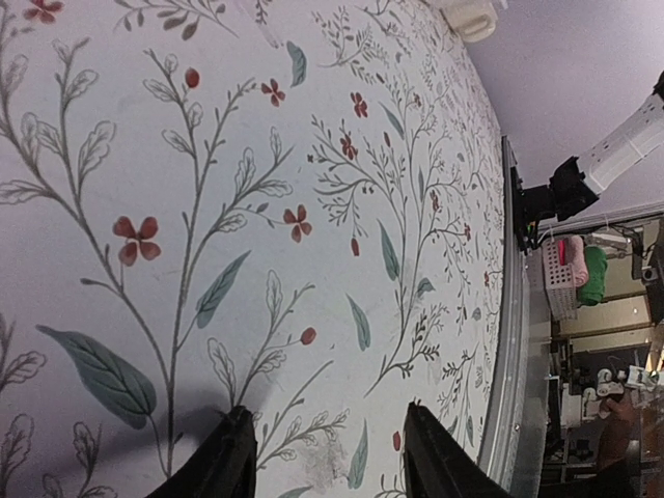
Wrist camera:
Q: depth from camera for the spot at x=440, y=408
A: roughly 20.0 centimeters
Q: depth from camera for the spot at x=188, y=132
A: roughly 9.9 centimeters
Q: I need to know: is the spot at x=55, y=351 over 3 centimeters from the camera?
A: yes
